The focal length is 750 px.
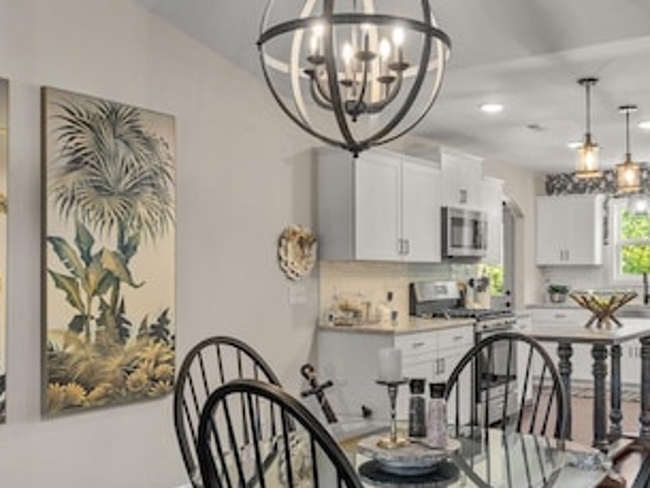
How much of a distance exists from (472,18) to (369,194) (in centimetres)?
170

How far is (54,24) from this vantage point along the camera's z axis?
3780mm

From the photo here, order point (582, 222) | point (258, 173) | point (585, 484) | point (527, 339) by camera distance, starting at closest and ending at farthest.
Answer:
point (585, 484)
point (527, 339)
point (258, 173)
point (582, 222)

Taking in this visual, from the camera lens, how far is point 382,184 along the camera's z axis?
5.52m

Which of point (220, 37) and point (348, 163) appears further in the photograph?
point (348, 163)

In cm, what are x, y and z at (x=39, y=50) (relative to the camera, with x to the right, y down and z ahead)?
(-134, -92, 372)

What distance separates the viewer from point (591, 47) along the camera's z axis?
161 inches

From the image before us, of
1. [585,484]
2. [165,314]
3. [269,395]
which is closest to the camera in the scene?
[269,395]

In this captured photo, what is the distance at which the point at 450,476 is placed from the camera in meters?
2.20

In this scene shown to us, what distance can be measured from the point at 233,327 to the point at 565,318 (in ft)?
15.1

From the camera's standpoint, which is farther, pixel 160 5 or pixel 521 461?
pixel 160 5

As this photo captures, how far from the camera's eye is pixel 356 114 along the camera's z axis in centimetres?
225

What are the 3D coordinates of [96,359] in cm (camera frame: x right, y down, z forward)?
(-114, 58, 387)

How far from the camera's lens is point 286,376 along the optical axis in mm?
5090

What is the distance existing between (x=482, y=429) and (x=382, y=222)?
2.87m

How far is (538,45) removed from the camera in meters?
4.13

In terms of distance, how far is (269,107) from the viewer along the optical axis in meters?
4.96

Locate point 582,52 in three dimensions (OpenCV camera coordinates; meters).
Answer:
(1.46, -1.08, 4.19)

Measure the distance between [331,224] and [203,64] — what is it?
1.44 m

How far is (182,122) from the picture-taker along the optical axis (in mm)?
4383

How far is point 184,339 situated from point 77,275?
781mm

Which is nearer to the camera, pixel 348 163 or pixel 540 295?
pixel 348 163

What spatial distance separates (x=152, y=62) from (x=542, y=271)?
230 inches
